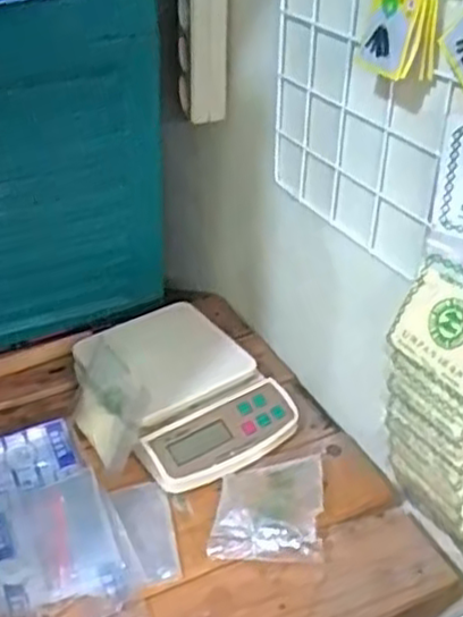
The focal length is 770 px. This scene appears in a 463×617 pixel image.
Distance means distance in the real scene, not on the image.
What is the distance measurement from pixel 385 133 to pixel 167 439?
342mm

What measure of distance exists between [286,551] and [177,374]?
0.659 feet

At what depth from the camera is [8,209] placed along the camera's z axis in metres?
0.847

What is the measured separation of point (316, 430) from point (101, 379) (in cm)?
21.7

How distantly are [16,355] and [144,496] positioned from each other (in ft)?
0.809

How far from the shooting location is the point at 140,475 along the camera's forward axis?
0.718 metres

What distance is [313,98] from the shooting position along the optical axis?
66.3 centimetres

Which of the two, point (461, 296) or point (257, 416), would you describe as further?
point (257, 416)

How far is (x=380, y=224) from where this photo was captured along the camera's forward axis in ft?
2.123

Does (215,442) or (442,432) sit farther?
(215,442)

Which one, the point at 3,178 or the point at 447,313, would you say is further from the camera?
the point at 3,178

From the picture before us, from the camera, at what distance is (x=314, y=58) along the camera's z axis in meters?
0.646

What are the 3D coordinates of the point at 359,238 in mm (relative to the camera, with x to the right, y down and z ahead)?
(112, -62, 676)

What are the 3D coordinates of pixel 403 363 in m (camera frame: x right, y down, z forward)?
(0.133, 0.042, 0.603)

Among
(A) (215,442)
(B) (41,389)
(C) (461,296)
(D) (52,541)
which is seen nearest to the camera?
(C) (461,296)

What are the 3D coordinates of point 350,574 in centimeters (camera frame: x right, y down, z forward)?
(9.8, 21.9, 64.8)

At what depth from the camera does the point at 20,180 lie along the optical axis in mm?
834

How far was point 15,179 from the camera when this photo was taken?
831 mm

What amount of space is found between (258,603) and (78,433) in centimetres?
24.5

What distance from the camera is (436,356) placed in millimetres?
566

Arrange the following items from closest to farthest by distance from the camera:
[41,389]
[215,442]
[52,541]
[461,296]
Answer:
[461,296], [52,541], [215,442], [41,389]

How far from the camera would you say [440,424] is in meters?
0.583

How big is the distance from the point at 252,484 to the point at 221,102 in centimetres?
37.7
